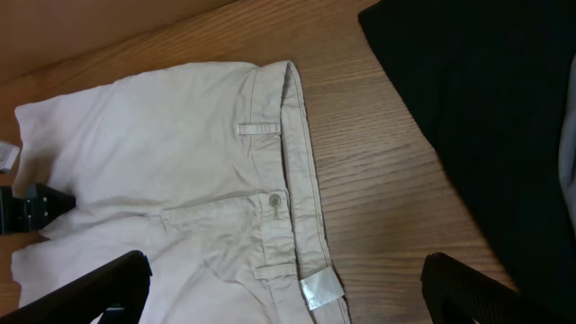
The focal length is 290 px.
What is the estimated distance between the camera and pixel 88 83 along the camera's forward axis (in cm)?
50.0

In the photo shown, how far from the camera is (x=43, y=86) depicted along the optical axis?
52.9cm

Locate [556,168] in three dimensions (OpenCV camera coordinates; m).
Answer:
(0.266, 0.008, 0.284)

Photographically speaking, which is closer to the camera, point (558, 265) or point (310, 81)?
point (558, 265)

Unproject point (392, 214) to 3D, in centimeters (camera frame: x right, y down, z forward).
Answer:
(12.7, 6.4, 34.5)

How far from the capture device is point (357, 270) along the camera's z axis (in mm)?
351

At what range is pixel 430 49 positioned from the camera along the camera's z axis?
337mm

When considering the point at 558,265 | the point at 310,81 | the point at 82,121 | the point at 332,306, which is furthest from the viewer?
the point at 82,121

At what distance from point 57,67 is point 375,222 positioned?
601 millimetres

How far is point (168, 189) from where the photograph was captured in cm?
43.5

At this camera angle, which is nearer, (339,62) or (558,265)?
(558,265)

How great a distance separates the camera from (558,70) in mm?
294

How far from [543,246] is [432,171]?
0.397 feet

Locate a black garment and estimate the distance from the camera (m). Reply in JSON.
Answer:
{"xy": [486, 118], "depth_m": 0.313}

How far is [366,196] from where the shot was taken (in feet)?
1.167

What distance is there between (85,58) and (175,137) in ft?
0.798

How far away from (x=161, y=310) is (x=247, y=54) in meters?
0.391

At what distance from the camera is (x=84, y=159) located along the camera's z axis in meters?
0.487
